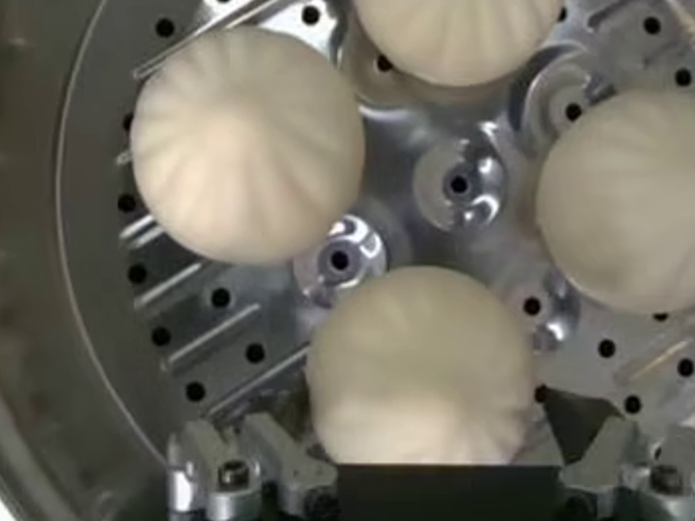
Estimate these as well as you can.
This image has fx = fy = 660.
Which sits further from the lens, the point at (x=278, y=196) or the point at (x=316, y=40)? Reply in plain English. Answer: The more distant is the point at (x=316, y=40).
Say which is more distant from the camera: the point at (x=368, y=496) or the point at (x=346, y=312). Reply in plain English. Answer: It's the point at (x=346, y=312).
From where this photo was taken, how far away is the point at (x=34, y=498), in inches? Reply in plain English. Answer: Roughly 6.6 inches.
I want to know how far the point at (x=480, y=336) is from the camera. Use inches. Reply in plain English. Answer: I'd say 7.7 inches.
